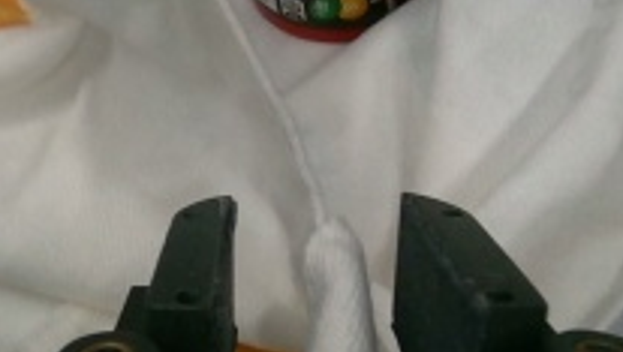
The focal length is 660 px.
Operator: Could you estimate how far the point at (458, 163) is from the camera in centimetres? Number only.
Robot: 14.2
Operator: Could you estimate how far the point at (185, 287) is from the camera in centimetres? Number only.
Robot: 7.6
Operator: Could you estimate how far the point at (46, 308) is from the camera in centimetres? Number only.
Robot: 11.7
